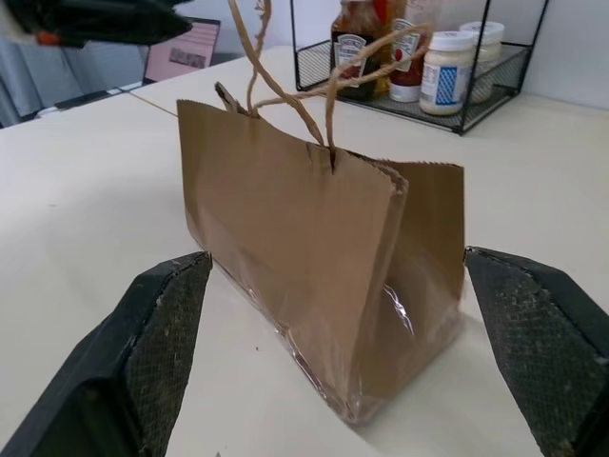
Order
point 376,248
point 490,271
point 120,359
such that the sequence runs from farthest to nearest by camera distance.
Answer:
1. point 376,248
2. point 490,271
3. point 120,359

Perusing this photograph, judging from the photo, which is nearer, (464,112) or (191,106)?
(191,106)

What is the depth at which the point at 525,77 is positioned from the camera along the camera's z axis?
0.541m

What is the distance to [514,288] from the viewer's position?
3.11 inches

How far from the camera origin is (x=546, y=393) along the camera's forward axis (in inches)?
2.70

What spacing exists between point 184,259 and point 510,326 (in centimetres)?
7.6

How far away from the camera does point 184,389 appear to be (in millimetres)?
80

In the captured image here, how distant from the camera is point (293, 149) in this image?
180mm

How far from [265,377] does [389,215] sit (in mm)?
139

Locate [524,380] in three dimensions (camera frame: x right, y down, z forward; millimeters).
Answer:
(45, 30, 75)

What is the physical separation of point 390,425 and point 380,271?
0.336ft

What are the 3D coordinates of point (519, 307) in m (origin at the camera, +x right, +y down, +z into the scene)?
(0.045, 0.016, 0.077)

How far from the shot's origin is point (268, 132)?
19.7 centimetres

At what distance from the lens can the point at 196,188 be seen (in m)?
0.297

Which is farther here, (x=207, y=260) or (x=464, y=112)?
(x=464, y=112)

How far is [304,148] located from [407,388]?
0.146 m

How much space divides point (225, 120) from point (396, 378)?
18.3 centimetres

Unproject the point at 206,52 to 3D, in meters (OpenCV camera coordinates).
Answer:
(-0.242, -0.459, 0.971)

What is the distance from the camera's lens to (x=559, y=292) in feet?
0.228

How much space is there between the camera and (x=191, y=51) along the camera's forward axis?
100.9cm

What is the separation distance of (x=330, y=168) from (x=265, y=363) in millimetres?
135

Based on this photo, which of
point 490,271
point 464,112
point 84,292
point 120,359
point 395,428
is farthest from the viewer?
point 464,112

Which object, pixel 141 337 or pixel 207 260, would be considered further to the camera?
pixel 207 260
